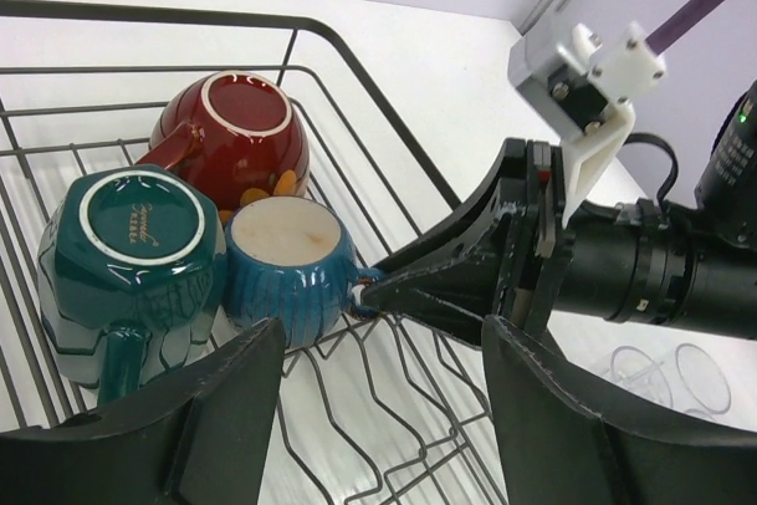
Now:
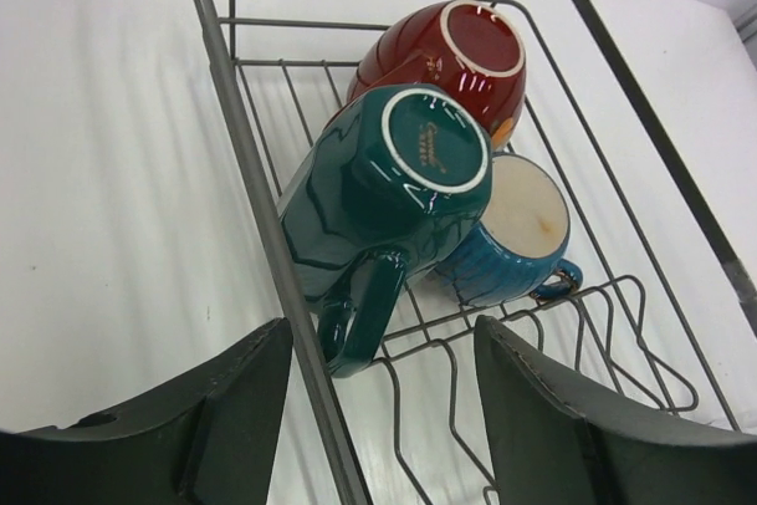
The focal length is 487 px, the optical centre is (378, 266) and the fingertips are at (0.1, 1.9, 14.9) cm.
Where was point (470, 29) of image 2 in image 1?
[232, 97]
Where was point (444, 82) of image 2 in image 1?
[211, 150]
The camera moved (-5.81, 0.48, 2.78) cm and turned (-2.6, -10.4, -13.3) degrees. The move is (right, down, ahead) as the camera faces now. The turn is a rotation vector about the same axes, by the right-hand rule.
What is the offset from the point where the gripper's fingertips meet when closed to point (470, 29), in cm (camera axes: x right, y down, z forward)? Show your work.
Same point in image 1: (232, 97)
Lens distortion: small
With the camera's turn undone = (232, 97) rotated by (2.6, 10.4, 13.3) degrees = (366, 59)
Parallax in x = 366 - 470 = -104 px
Pixels from centre = 366 - 378 = -12 px
Depth = (focal length * move right - pixels from centre * move ahead) / parallax = (487 * (-5.81) - (-12) * 2.78) / (-104) = (-2829.47 - (-33.36)) / (-104) = -2796.11 / (-104) = 26.9 cm
Right of the camera ~ 5.2 cm
Down from the camera ~ -13.2 cm
Offset = (right, down, depth) - fingertips = (5.2, -13.2, 26.9) - (0.1, 1.9, 14.9) = (5.1, -15.1, 12.0) cm
Is that point where the fingertips would close? no
